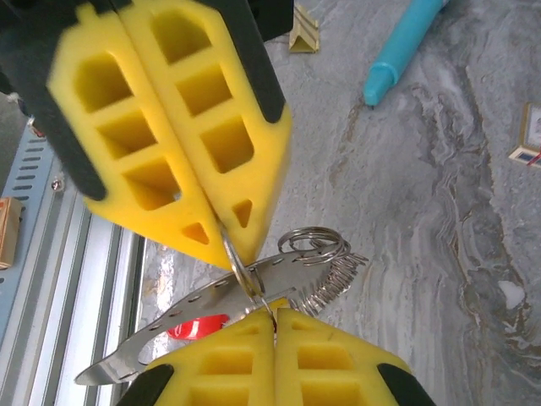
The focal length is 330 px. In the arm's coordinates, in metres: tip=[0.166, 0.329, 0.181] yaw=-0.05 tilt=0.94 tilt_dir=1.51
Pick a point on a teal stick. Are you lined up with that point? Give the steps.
Teal stick: at (406, 38)
Spot straight below the gripper: (273, 361)
Error right in the picture ≈ 0.146 m
Error up in the picture ≈ 0.302 m
Picture right, in the arm's axes = (cos(yaw), sin(yaw)) = (cos(-0.05), sin(-0.05)) = (0.999, -0.050)
Picture up, in the arm's axes = (-sin(yaw), cos(yaw)) = (0.050, 0.999)
Move = error right · picture right + error up · picture up = 0.146 · (0.999, -0.050) + 0.302 · (0.050, 0.999) = (0.161, 0.294) m
Target = tip + move = (0.166, 0.329) + (0.161, 0.294) = (0.327, 0.623) m
Distance to move = √(0.161² + 0.294²) = 0.335 m
Lined up (within 0.02 m)? 0.335 ≥ 0.02, so no
